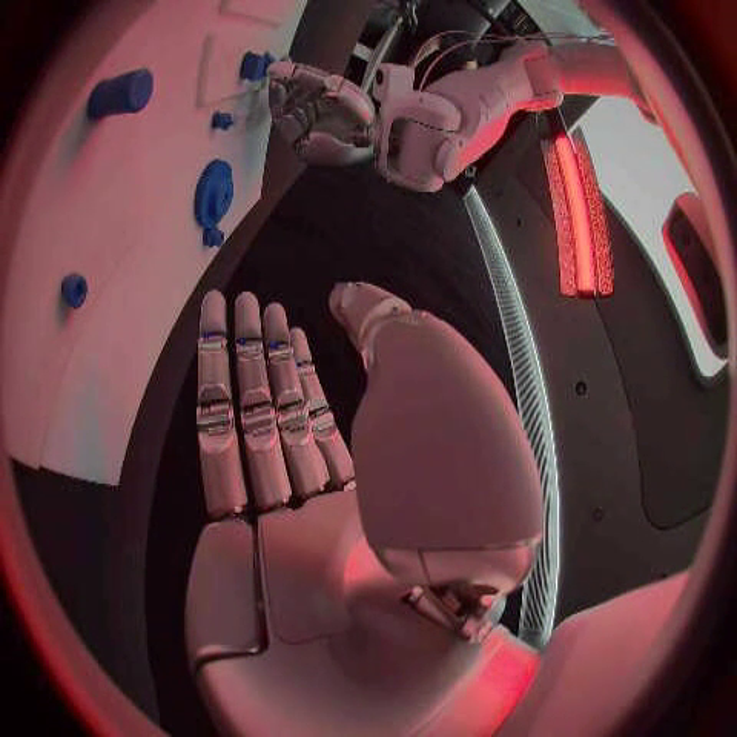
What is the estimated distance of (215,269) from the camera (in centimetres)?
26.7

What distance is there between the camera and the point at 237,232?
0.982 ft

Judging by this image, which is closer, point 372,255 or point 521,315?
point 372,255

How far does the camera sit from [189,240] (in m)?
0.159

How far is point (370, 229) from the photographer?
1066 millimetres

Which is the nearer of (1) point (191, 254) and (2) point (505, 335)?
(1) point (191, 254)

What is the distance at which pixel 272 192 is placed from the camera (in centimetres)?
38.3

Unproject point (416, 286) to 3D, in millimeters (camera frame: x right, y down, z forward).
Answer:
(302, -365, 1111)

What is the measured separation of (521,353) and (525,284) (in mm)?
481

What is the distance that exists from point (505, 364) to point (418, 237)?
1055 mm

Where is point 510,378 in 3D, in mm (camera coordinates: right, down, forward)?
(1194, 75, 1429)

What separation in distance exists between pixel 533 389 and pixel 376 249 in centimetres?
138.2

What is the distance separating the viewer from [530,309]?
4.362 ft

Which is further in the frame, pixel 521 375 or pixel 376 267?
pixel 521 375

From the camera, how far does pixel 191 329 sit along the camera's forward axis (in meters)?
0.240

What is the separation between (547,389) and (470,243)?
130.5 centimetres

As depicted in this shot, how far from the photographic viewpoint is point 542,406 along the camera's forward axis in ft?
3.780

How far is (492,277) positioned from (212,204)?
222.8cm

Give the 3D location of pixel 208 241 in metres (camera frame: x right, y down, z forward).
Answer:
(-0.187, -0.121, 0.189)

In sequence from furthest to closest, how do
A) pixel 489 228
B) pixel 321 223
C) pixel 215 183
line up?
pixel 489 228
pixel 321 223
pixel 215 183

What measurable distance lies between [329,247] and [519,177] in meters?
2.044

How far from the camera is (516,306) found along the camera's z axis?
1466 mm

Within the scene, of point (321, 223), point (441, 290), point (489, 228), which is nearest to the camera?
point (321, 223)
